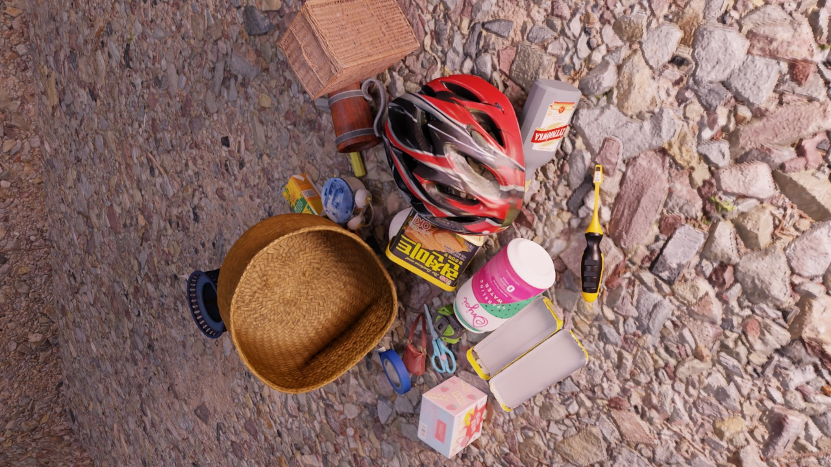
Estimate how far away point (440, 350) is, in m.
1.099
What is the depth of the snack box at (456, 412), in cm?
105.7
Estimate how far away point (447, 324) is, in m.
1.040
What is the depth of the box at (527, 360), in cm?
96.9
